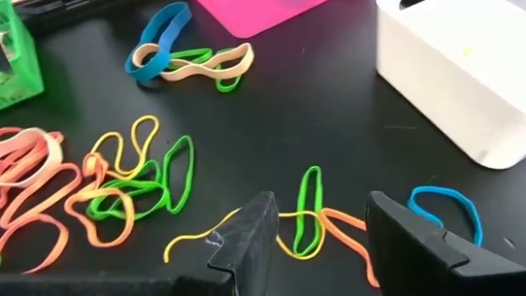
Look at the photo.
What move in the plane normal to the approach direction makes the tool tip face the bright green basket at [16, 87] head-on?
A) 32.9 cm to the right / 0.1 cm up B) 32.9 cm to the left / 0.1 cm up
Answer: B
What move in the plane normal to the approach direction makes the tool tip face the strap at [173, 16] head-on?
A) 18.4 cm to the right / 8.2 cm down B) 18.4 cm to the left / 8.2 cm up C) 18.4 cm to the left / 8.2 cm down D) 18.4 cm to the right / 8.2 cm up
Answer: B
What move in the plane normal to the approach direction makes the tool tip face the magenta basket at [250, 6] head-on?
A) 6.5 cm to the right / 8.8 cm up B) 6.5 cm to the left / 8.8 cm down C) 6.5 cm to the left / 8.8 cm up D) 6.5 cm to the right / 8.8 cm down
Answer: C
